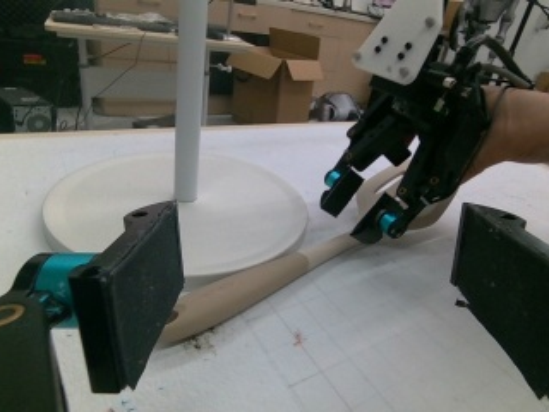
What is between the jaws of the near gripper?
Nothing gripped; its jaws are open
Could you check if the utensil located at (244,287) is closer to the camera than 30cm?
yes
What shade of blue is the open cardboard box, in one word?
Brown
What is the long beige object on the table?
It is a kitchen utensil with a long handle.
